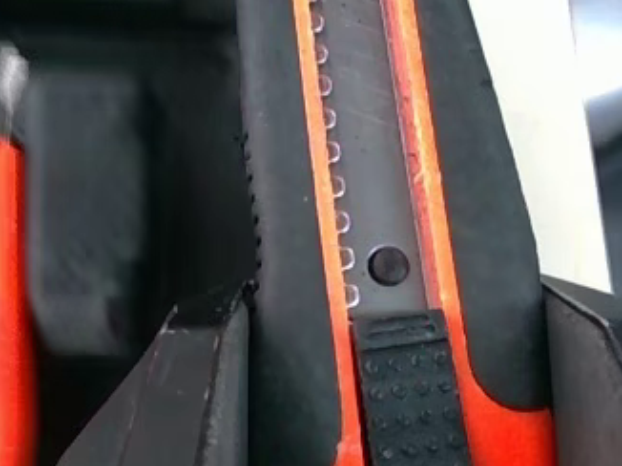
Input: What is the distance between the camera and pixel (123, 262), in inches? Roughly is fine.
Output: about 4 in
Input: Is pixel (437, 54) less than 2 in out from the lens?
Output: no
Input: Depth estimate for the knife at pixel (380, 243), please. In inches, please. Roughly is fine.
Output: about 4 in
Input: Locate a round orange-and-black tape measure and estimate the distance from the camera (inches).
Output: not visible
